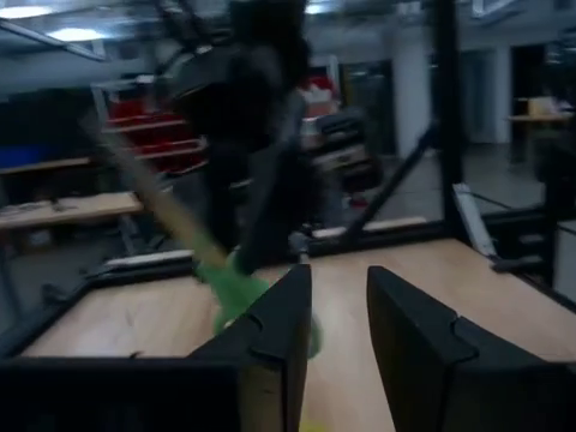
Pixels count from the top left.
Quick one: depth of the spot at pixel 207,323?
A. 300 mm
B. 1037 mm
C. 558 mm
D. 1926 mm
C.
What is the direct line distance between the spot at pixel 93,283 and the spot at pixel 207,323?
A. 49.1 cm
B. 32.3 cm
B.
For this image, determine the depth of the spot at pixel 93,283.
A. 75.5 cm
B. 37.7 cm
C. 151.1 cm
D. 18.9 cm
A.
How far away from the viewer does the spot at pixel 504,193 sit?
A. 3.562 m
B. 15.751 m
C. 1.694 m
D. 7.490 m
A.
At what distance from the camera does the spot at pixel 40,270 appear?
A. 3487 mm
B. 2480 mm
A.
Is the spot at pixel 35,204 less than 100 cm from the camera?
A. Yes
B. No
B.
